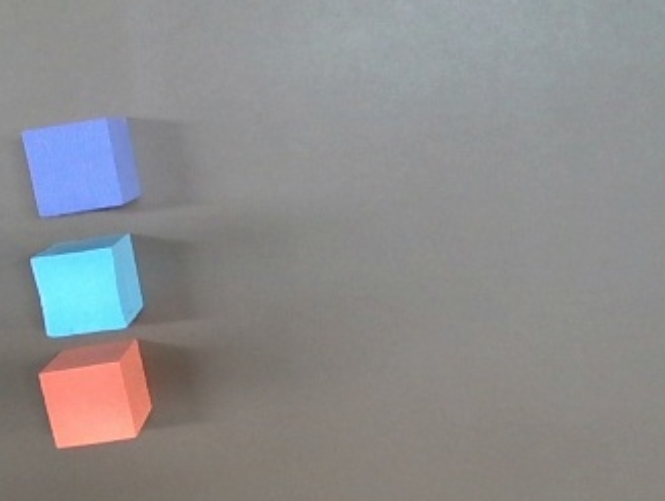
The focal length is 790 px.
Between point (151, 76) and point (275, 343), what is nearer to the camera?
point (151, 76)

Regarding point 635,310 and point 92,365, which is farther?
point 635,310

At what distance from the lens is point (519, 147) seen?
1.957 feet

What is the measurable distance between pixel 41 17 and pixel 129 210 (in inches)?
6.05

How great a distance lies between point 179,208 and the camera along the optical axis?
0.599 m

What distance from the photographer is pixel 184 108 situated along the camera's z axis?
1.920ft

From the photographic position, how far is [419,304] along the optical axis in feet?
2.024

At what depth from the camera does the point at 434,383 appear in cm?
62.9

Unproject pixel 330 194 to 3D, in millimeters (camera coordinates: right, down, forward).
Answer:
(-2, -42, 599)

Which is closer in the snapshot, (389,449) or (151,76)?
(151,76)

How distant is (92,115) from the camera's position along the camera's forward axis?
23.00 inches

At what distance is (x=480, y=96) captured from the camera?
0.589 m

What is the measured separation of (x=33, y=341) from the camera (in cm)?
61.4

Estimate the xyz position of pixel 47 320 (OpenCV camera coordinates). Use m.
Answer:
(-0.203, 0.050, 0.547)

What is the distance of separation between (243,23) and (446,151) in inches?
6.92

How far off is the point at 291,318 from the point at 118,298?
0.456 ft

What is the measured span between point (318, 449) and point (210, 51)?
322 millimetres

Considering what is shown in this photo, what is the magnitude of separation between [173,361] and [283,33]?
265 mm

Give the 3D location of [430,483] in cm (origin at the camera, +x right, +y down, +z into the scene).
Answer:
(8.0, 19.2, 64.4)

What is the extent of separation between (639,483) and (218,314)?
370 mm

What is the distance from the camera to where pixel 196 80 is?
0.582 meters
